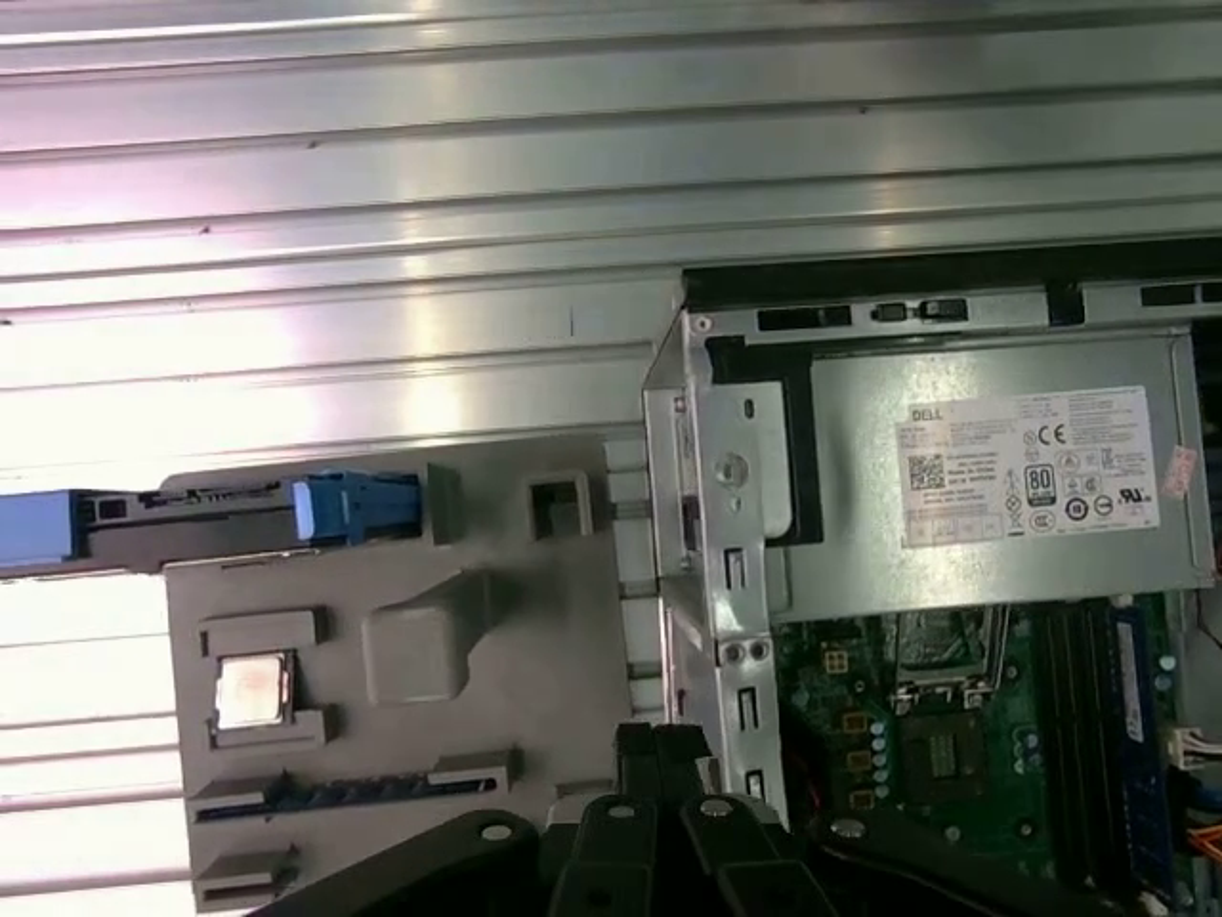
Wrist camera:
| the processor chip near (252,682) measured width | 3.4 cm |
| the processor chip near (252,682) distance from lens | 35.5 cm |
